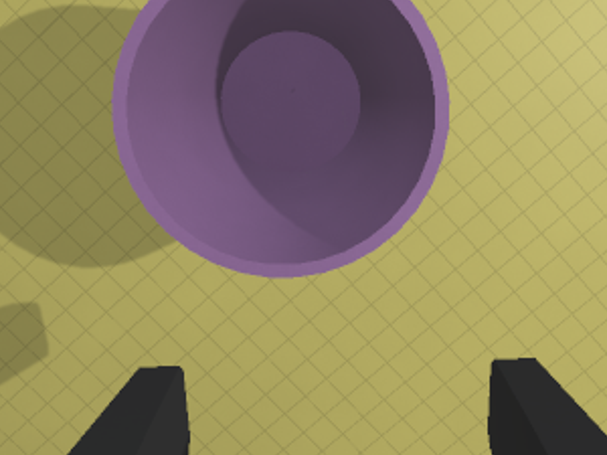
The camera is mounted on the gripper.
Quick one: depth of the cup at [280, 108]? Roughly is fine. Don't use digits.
twenty-one centimetres
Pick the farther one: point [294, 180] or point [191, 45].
point [294, 180]
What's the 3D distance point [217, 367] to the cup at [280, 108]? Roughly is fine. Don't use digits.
nine centimetres
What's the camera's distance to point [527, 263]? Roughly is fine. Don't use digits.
twenty-three centimetres
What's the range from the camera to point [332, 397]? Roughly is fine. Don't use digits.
twenty-four centimetres
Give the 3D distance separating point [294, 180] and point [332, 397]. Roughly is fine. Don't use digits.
eight centimetres
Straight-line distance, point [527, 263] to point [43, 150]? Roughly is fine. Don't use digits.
sixteen centimetres
